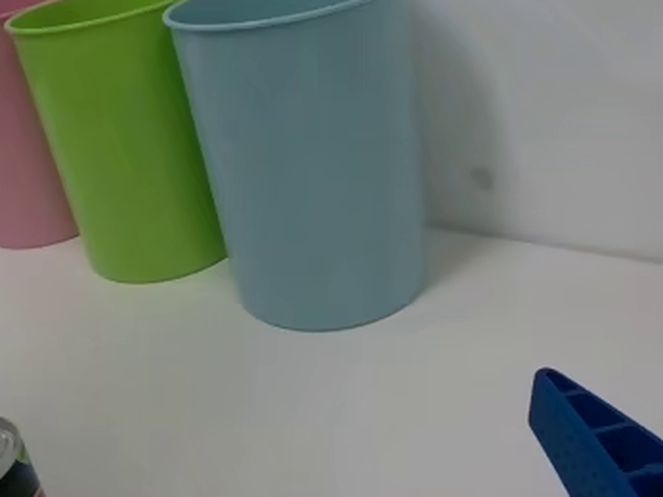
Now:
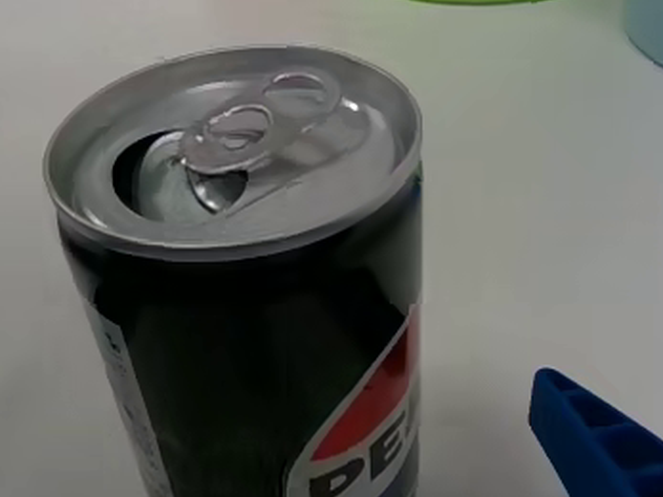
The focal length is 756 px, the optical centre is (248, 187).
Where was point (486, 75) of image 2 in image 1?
[155, 335]
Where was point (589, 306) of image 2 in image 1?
[180, 471]
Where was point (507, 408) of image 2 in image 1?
out of view
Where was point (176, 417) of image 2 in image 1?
out of view
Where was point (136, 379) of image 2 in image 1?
out of view
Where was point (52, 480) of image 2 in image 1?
out of view
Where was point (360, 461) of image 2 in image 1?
out of view
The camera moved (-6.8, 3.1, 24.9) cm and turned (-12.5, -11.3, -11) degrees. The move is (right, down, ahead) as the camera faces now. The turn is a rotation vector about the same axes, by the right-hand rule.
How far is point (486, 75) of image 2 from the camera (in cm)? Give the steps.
Same point in image 1: (155, 335)
Lens distortion: small
With the camera's turn undone = (155, 335) rotated by (12.5, 11.3, 11) degrees = (294, 163)
Disparity in x = 294 − 486 = -192 px
Pixels from centre = 294 − 248 = 46 px
Depth = (focal length × move right − pixels from centre × move ahead) / disparity = (756 × (-6.8) − 46 × 24.9) / (-192) = (-5140.8 − 1145.4) / (-192) = -6286.2 / (-192) = 32.7 cm
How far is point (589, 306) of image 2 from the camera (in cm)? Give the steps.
Same point in image 1: (180, 471)
Lens distortion: small
With the camera's turn undone = (180, 471) rotated by (12.5, 11.3, 11) degrees = (294, 291)
Disparity in x = 294 − 589 = -295 px
Pixels from centre = 294 − 248 = 46 px
Depth = (focal length × move right − pixels from centre × move ahead) / disparity = (756 × (-6.8) − 46 × 24.9) / (-295) = (-5140.8 − 1145.4) / (-295) = -6286.2 / (-295) = 21.3 cm
